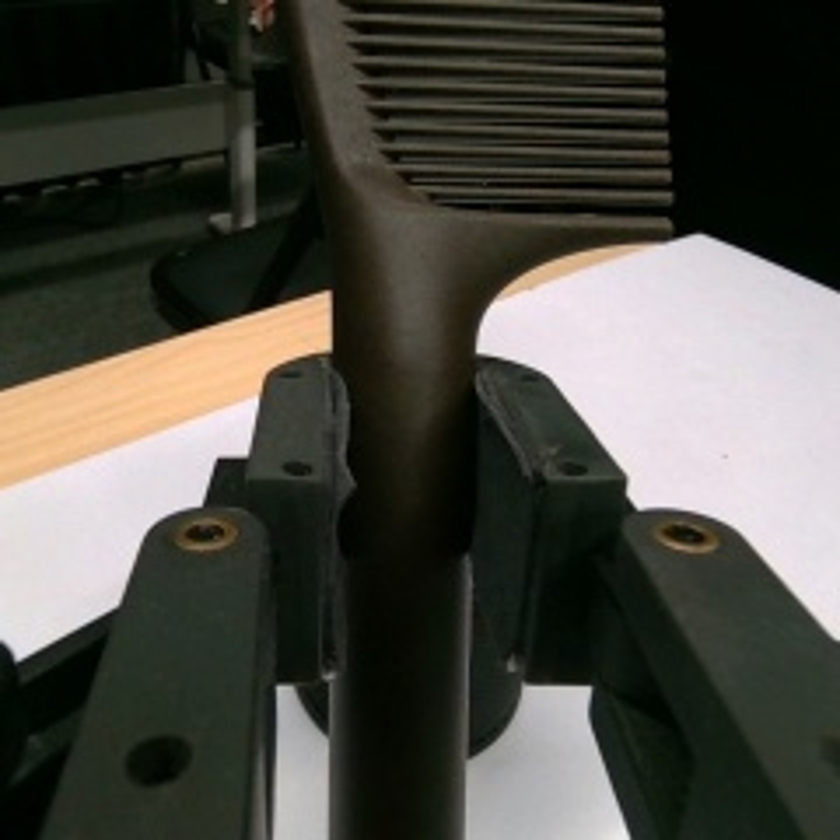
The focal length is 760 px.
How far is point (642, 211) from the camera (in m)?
0.11
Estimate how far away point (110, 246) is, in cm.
185.1
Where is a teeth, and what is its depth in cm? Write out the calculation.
Position in the image: (512, 89)
Edges: (369, 108), (663, 108)
Span in the image = 663 - 369 = 294 px
Real span ~ 4.3 cm
Depth = focal length * real span / span in the image = 760 * 4.3 / 294 = 11.1 cm
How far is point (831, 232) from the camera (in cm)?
102.5
